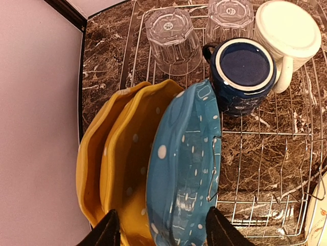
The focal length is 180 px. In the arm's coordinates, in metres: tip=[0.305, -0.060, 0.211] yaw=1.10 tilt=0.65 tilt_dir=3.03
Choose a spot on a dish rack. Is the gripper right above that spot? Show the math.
Dish rack: pixel (266, 174)
Where the gripper would land: (166, 213)
Offset right in the image ~ 0.125 m
Offset up in the image ~ -0.006 m (measured in the arm's xy plane; from this camera angle, the point appears above the landing spot)
Image right, in the arm's axes = (cos(yaw), sin(yaw)) = (cos(1.10), sin(1.10)) = (0.454, 0.891)
Image up, in the arm's axes = (-sin(yaw), cos(yaw)) = (-0.891, 0.454)
Move = offset right * image right + offset up * image up = 0.125 * (0.454, 0.891) + (-0.006) * (-0.891, 0.454) = (0.062, 0.109) m
New position = tip + move = (0.305, -0.060) + (0.062, 0.109) = (0.367, 0.049) m
Distance to move = sqrt(0.062**2 + 0.109**2) = 0.125 m
Lined up (within 0.02 m)? 0.125 >= 0.02, so no
